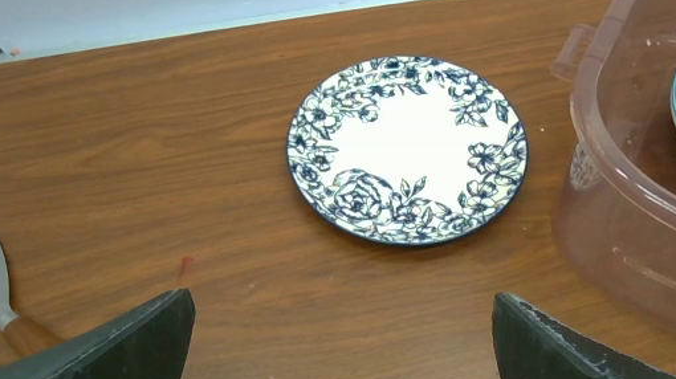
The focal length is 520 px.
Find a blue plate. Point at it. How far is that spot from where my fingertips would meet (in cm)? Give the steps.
Where the fingertips would meet: at (340, 305), depth ≈ 14.8 cm
Blue plate: at (407, 149), depth ≈ 47.9 cm
Ahead = object depth − fingertip depth = 47.9 − 14.8 = 33.1 cm
Right of the fingertips ≈ 4.4 cm
Down from the fingertips ≈ -9.0 cm
Distance = √(ahead² + right² + down²) = √(33.1² + 4.4² + (-9.0)²) = 34.6 cm
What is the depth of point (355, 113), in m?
0.500
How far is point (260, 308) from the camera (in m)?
0.411
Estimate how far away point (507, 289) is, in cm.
41.6
